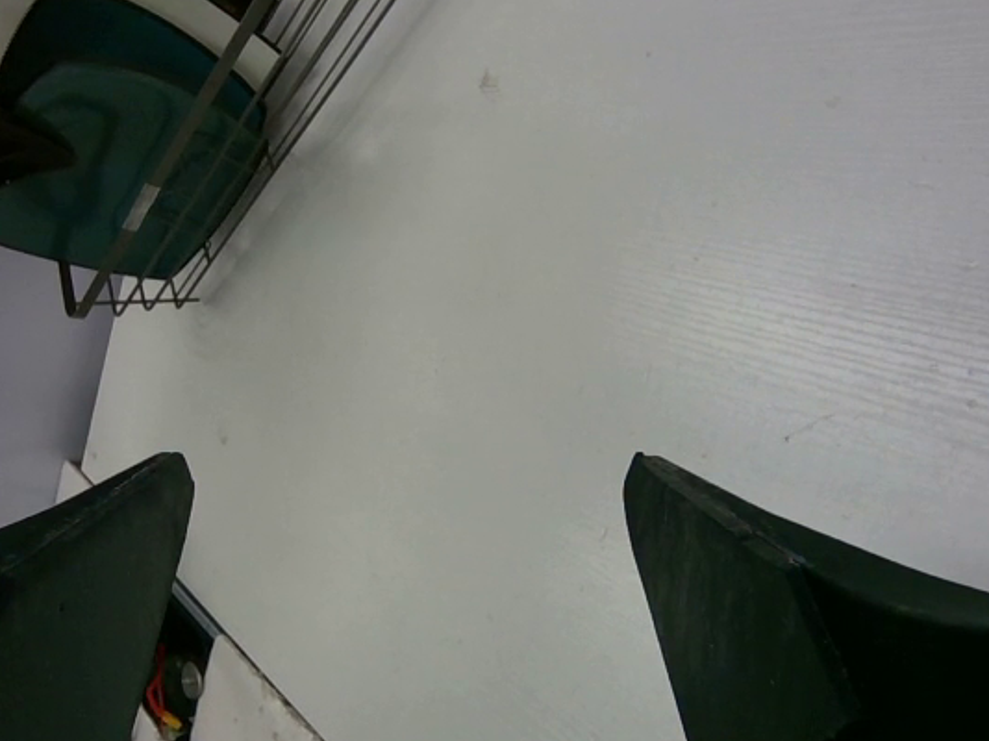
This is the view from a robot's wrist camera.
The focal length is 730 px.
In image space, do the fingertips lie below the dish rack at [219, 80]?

yes

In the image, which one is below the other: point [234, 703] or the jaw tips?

point [234, 703]

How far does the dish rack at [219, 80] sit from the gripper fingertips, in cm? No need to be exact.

39cm

